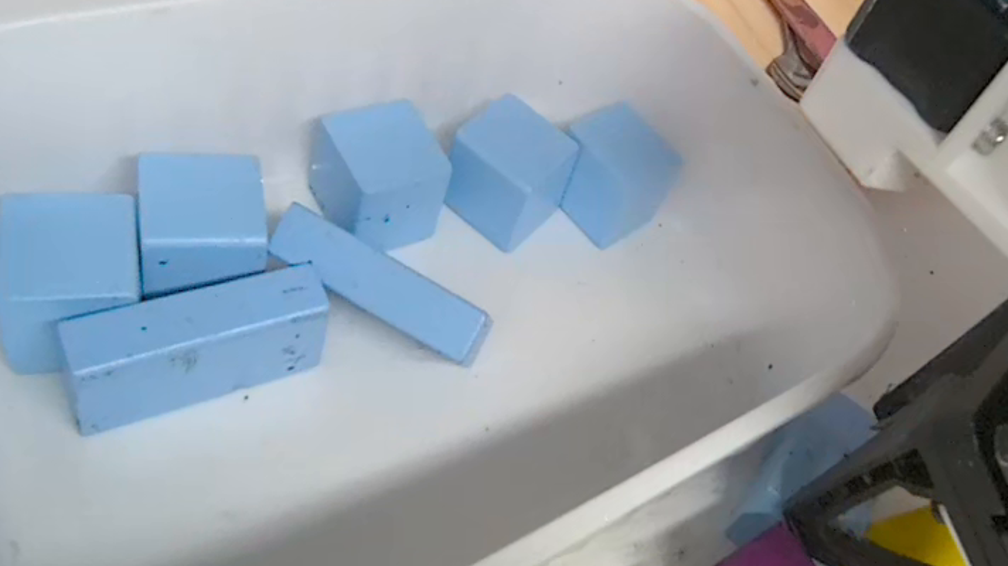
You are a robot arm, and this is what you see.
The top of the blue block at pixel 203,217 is 3.2 cm above the table.
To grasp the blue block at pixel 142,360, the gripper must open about 2.8 cm.
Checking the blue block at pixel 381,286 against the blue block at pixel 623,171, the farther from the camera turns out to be the blue block at pixel 623,171.
